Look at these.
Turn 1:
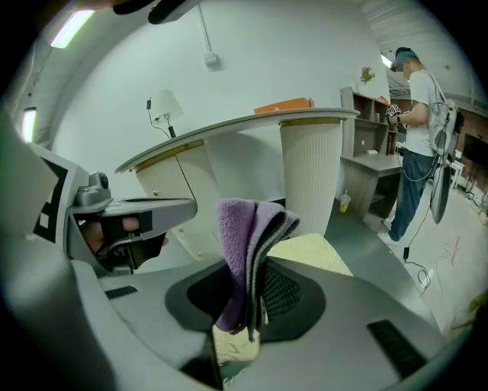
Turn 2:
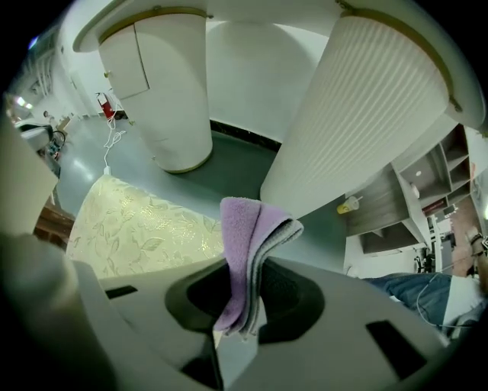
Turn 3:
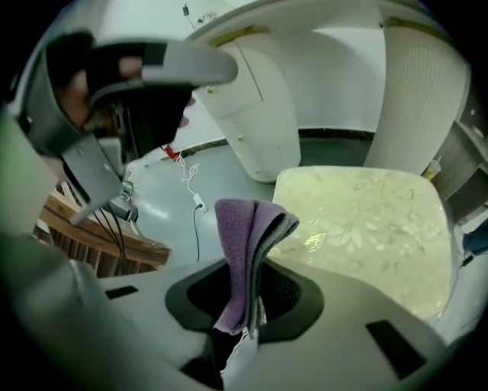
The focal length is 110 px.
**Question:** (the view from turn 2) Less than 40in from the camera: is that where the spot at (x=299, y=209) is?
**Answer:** Yes.

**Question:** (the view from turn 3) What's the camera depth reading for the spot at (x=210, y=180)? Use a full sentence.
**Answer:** From where the picture was taken, the spot at (x=210, y=180) is about 40.5in away.

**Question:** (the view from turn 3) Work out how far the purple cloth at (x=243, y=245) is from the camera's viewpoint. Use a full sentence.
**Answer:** The purple cloth at (x=243, y=245) appears at a camera distance of 3.3in.

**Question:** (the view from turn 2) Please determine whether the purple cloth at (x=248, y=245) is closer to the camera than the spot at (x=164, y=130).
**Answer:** Yes.

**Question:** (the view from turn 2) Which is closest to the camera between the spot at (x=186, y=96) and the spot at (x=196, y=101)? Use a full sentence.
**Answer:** In the depth comparison of the spot at (x=186, y=96) and the spot at (x=196, y=101), the closer one is the spot at (x=186, y=96).

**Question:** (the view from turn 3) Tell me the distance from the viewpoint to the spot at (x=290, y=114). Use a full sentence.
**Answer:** Seen from the camera, the spot at (x=290, y=114) lies at a depth of 16.4in.

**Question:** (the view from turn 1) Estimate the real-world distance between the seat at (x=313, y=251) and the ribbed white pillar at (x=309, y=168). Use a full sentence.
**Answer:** Taking depth into account, the seat at (x=313, y=251) and the ribbed white pillar at (x=309, y=168) are 13.4in apart.

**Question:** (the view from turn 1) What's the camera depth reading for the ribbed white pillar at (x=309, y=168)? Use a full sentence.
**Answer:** The camera's distance to the ribbed white pillar at (x=309, y=168) comes out to 17.4in.

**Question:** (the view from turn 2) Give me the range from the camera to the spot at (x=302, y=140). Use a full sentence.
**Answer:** The spot at (x=302, y=140) lies at roughly 10.1in from the camera.

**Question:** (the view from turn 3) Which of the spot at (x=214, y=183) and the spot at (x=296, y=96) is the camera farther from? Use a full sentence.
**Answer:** Checking the spot at (x=214, y=183) against the spot at (x=296, y=96), the farther from the camera turns out to be the spot at (x=214, y=183).

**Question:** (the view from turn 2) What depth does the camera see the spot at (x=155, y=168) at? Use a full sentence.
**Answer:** The camera is separated from the spot at (x=155, y=168) by 25.1in.

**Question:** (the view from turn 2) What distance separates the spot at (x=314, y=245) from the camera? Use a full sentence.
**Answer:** The range from the camera to the spot at (x=314, y=245) is 22.4in.

